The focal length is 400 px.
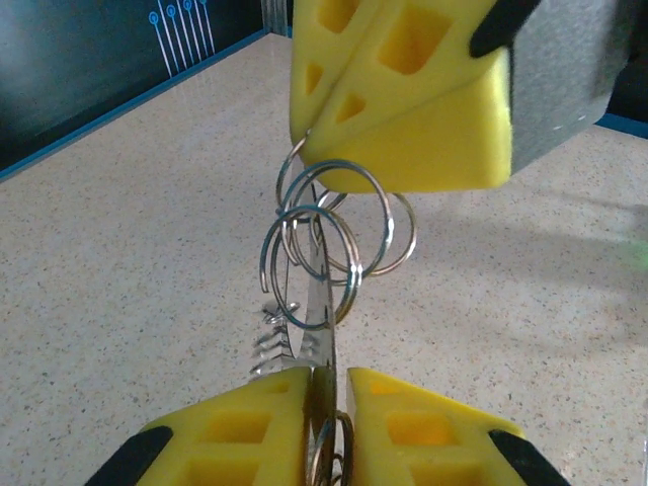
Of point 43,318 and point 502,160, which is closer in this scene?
point 502,160

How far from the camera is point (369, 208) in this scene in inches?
18.15

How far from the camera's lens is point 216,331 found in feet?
1.16

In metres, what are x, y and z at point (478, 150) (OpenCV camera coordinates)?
(0.027, -0.016, 0.067)

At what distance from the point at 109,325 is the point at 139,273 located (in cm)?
5.9

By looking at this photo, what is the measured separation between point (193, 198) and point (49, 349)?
21.2 centimetres

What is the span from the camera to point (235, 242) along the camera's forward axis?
423 mm

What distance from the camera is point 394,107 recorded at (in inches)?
2.50

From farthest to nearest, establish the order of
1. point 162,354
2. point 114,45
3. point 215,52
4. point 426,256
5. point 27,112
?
point 215,52
point 114,45
point 27,112
point 426,256
point 162,354

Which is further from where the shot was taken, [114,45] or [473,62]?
[114,45]

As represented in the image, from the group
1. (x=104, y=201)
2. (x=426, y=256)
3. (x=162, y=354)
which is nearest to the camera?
(x=162, y=354)

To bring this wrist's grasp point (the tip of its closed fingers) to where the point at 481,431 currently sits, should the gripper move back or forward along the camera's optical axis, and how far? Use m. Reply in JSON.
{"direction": "back", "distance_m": 0.031}

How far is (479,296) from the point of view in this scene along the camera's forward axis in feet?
1.25

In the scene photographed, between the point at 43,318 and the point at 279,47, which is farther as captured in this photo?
the point at 279,47

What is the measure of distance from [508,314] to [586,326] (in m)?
0.07

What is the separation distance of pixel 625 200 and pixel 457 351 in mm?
317

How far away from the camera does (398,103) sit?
63mm

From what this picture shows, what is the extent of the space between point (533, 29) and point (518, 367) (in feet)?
1.12

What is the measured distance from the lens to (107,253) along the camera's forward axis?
1.350 feet

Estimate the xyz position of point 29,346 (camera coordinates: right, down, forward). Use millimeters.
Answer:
(-257, 91, 341)

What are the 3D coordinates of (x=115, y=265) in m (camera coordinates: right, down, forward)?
(-0.213, 0.024, 0.401)

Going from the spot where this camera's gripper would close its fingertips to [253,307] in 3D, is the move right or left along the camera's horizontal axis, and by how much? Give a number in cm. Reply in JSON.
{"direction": "left", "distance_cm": 6.7}

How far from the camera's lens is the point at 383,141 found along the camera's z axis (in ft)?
0.22

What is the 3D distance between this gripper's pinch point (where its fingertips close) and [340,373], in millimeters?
248

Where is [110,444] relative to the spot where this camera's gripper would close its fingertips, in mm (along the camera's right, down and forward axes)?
(-160, 117, 198)

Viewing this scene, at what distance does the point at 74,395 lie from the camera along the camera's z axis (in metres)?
0.32

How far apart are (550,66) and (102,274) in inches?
16.73
